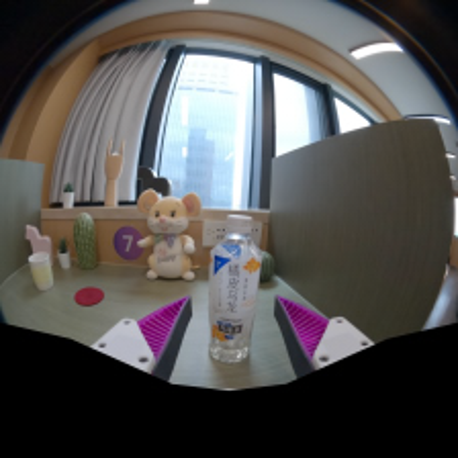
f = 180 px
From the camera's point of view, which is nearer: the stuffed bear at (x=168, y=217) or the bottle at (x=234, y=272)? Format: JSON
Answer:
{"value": "bottle"}
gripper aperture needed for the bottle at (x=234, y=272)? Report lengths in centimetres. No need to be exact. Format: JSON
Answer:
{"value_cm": 6}
